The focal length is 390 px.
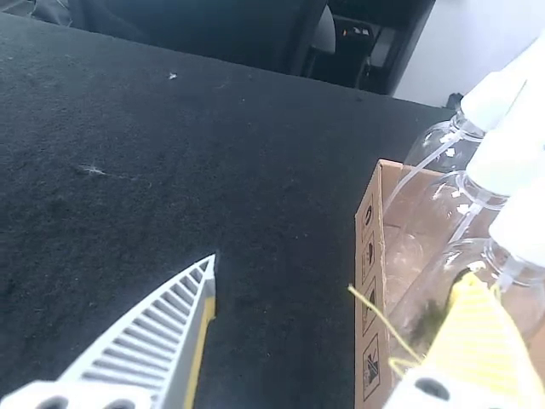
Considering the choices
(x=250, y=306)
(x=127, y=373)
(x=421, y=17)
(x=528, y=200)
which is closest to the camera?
(x=127, y=373)

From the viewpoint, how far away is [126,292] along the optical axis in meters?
0.219

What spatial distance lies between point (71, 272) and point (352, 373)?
6.53 inches

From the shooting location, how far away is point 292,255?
10.04 inches

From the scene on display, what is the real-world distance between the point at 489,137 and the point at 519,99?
0.071 feet

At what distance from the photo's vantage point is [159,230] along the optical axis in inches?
10.03

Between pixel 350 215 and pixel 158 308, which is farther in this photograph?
pixel 350 215

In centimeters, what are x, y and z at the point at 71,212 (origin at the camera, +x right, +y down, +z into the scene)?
(-12.6, 0.8, 25.6)

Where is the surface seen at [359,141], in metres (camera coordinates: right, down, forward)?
(0.091, -0.055, 0.363)

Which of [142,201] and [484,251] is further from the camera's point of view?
[142,201]

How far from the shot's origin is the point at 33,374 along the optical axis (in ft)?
0.598

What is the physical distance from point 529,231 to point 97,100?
0.343m

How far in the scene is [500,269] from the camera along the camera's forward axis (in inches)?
4.97

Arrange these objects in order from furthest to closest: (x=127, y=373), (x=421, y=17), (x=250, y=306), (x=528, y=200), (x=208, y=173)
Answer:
(x=421, y=17) → (x=208, y=173) → (x=250, y=306) → (x=528, y=200) → (x=127, y=373)

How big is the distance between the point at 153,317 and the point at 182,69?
0.361 metres

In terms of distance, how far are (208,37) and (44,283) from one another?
55.1 centimetres

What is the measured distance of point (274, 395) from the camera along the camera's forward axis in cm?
19.0

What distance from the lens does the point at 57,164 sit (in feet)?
0.938

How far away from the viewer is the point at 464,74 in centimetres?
151.6

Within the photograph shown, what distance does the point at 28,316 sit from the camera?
0.663ft

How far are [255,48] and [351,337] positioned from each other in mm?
570

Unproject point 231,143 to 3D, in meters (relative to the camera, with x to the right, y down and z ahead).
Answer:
(-0.027, -0.049, 0.334)

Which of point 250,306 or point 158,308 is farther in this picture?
point 250,306
